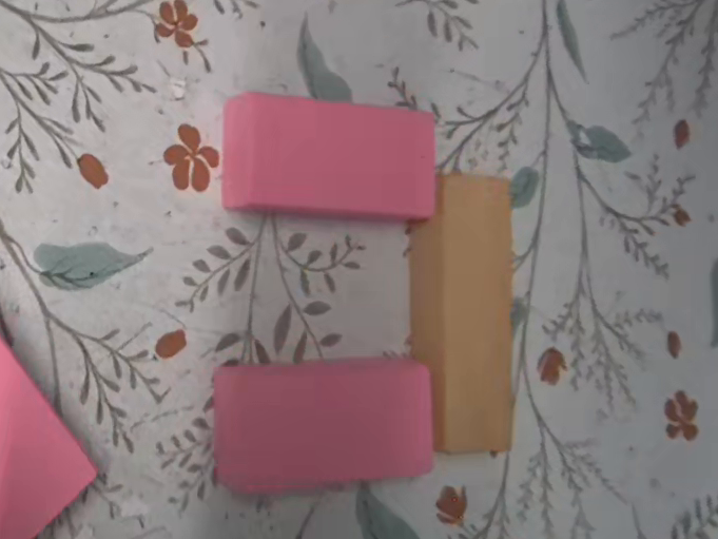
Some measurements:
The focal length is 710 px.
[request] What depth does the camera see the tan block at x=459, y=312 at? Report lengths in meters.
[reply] ~0.233 m.
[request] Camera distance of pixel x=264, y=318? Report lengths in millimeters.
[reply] ~210 mm.
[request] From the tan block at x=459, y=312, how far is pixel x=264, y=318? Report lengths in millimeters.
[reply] ~57 mm.
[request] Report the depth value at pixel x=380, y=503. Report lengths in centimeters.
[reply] ~23.4 cm.
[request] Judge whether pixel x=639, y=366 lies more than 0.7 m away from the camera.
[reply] No.
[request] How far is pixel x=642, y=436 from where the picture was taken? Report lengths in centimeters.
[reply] ~29.9 cm.
